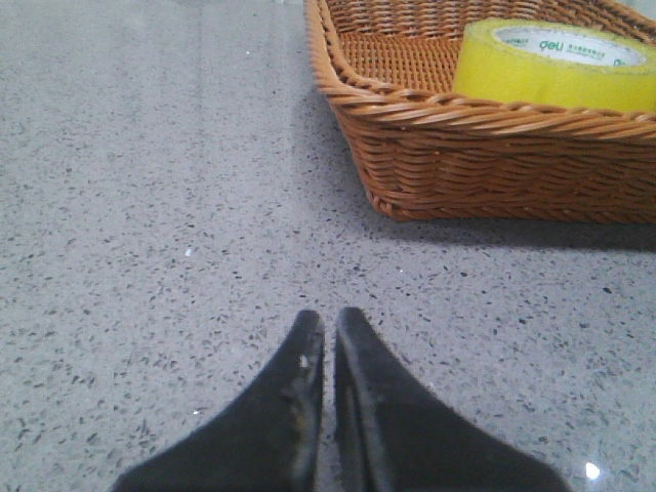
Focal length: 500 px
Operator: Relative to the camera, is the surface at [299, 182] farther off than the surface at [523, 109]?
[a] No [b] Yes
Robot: b
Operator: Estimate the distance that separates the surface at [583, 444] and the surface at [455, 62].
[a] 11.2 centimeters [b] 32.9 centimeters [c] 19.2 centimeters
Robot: b
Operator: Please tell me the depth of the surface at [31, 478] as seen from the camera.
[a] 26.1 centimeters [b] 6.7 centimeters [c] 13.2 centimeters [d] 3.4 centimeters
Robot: c
